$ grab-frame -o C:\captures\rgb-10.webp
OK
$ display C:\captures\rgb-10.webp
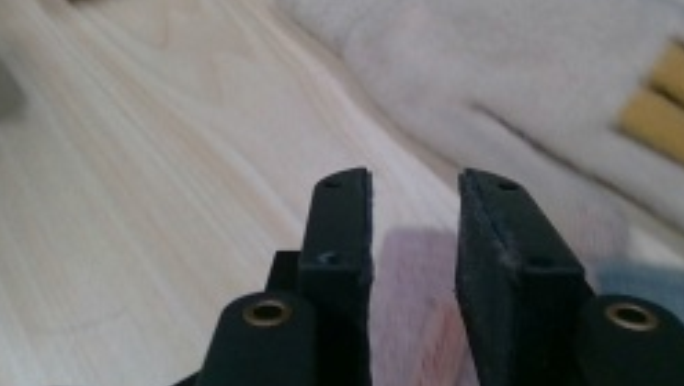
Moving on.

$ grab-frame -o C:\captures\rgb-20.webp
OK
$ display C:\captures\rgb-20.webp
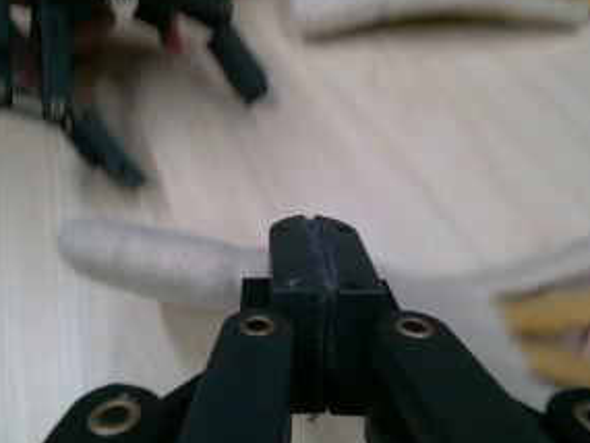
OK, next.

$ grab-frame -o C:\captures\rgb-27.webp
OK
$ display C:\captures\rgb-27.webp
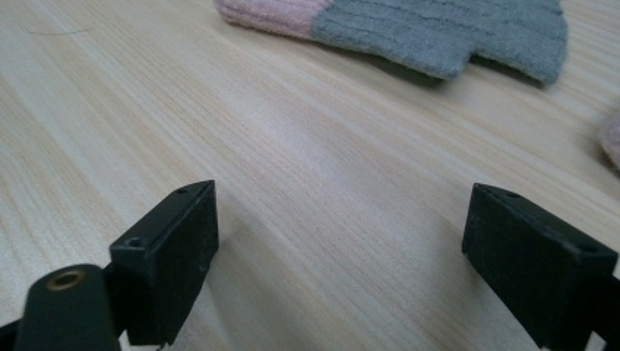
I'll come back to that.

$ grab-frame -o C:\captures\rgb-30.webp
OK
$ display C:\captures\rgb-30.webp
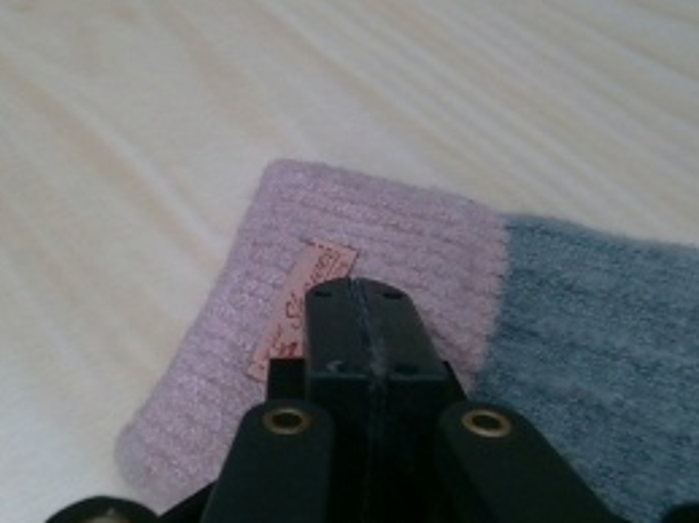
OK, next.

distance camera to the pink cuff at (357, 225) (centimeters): 12.9
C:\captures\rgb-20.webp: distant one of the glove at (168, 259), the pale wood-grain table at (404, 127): pale wood-grain table
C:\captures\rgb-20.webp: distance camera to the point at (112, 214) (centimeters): 20.6
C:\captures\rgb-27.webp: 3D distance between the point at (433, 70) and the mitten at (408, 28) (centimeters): 2.6
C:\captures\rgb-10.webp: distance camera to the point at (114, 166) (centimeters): 20.8
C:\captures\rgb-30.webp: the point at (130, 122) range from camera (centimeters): 15.9
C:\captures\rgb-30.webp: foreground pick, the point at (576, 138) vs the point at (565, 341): point at (565, 341)
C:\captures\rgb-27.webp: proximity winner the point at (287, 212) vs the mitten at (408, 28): point at (287, 212)
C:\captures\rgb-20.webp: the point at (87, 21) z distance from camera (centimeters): 23.3
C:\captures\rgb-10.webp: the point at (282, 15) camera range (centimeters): 23.6
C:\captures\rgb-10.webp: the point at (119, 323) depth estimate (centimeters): 17.6
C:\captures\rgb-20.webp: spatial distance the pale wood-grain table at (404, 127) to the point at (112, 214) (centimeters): 15.4
